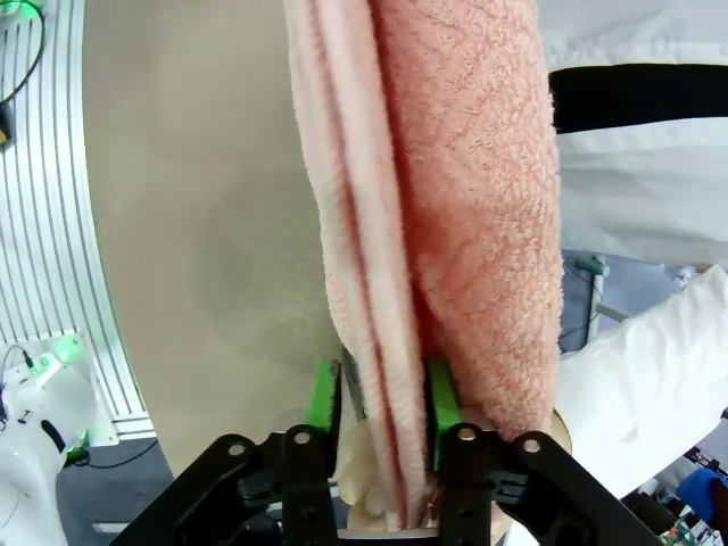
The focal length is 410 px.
Is point (x=612, y=76) more distant from the camera than 80 centimetres?
[A] Yes
[B] No
=> B
What's the distance from my viewpoint to point (x=617, y=198)?
[A] 26.3 centimetres
[B] 16.0 centimetres
[C] 43.4 centimetres
=> C
What's the depth of point (x=158, y=478) in this frame?
[A] 155.0 centimetres
[B] 237.4 centimetres
[C] 363.4 centimetres
[D] 556.4 centimetres
=> A
Is point (x=621, y=113) out past 20 centimetres from the camera?
[A] Yes
[B] No
=> A
Give an estimate of the distance between point (x=158, y=478) and point (x=618, y=65).
[A] 332.8 centimetres
[B] 867.3 centimetres
[C] 206.2 centimetres
[D] 537.3 centimetres
=> C
